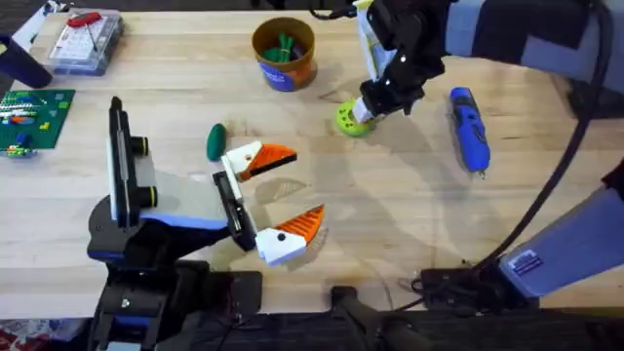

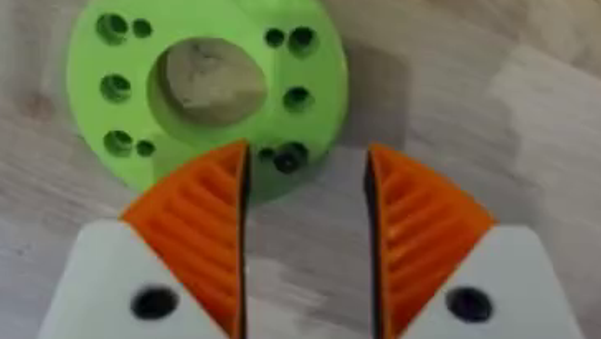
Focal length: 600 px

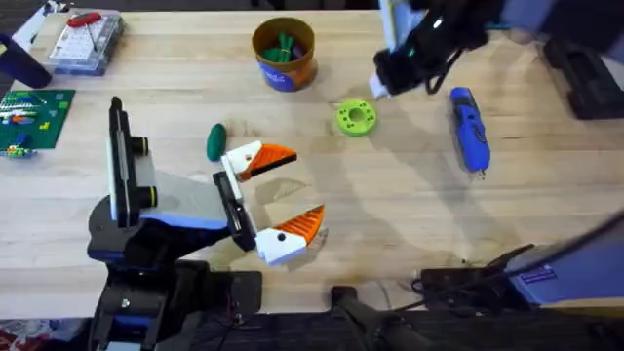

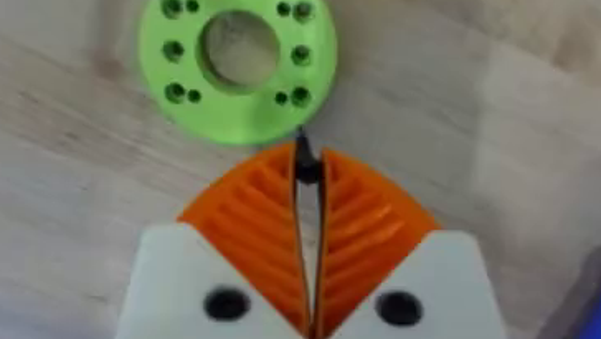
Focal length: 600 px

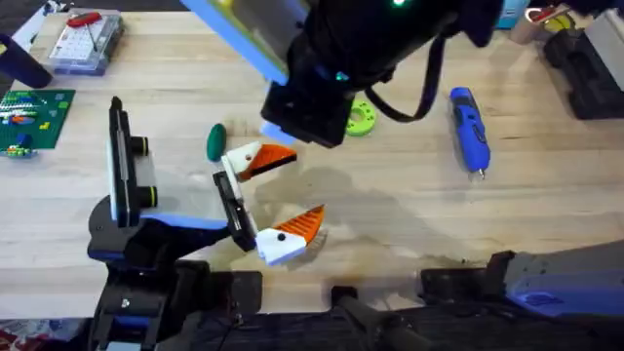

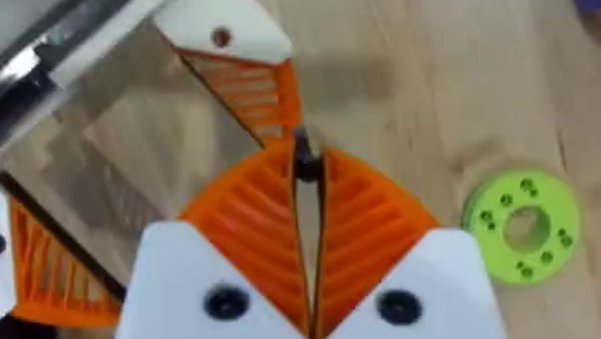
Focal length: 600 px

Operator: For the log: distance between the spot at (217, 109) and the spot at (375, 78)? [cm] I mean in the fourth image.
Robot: 7.9cm
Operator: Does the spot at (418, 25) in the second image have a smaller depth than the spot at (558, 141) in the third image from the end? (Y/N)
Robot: Y
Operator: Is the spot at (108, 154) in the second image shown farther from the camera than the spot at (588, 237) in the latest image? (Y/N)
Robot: N
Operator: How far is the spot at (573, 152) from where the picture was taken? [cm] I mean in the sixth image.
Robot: 47.4cm
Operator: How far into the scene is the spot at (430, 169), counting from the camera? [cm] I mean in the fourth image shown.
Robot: 31.4cm
